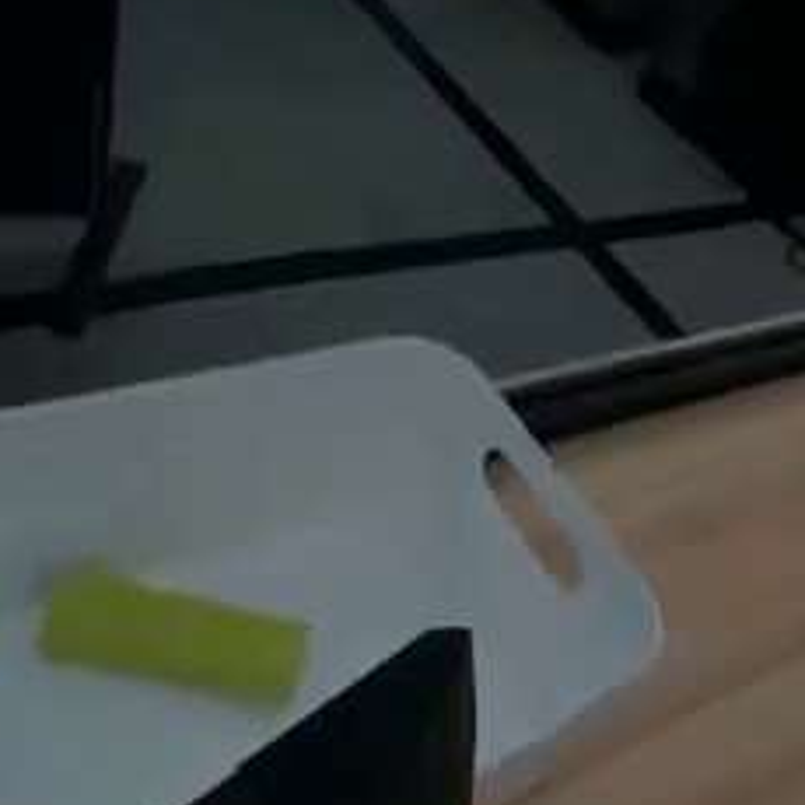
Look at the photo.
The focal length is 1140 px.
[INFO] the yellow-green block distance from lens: 351mm
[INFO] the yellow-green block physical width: 26mm
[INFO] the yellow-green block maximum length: 79mm
